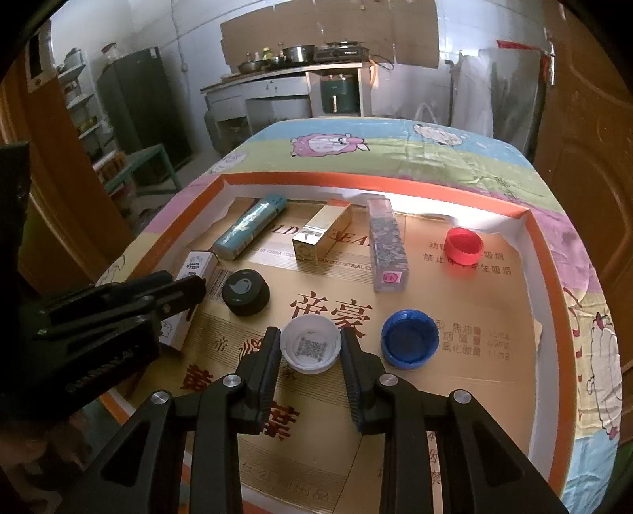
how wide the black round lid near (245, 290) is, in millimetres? 28 millimetres
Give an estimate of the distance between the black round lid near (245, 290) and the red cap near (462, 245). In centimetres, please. 15.2 centimetres
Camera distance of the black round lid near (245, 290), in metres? 0.146 metres
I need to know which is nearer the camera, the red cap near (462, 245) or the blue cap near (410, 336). the blue cap
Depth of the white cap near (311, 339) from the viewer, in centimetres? 12.2 centimetres
